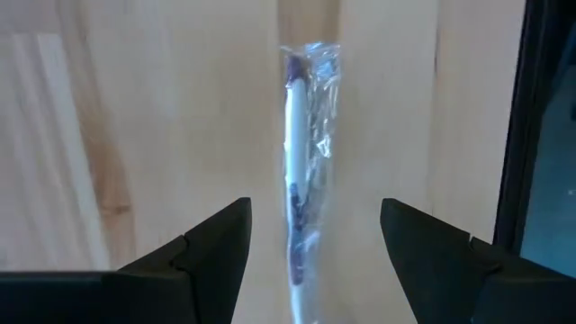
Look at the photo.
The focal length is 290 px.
<question>After a 1.2 inches push forward along its pointing axis, is the end effector still shy of the wrapped toothbrush @ column 301, row 190? Answer yes or no.</question>
<answer>yes</answer>
